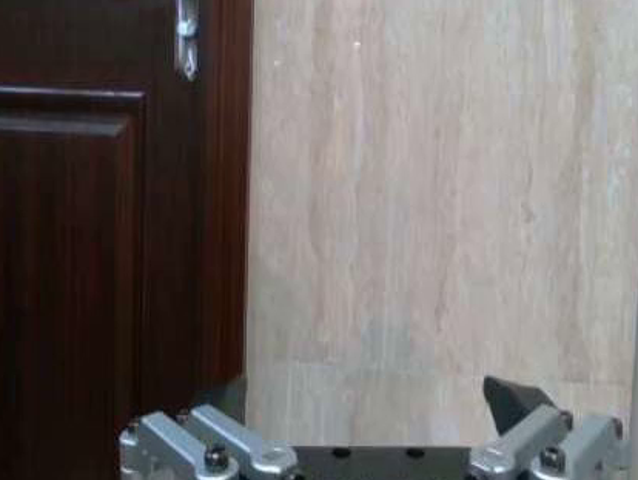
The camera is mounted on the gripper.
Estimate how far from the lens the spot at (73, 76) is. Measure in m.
Around 0.761 m.
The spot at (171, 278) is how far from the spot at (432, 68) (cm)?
Around 44.5 cm.
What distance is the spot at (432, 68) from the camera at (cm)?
Around 62.3 cm.
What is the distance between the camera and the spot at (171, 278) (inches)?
Around 30.2 in.
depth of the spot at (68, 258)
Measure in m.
Around 0.781 m.
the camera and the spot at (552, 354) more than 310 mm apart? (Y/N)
Y.
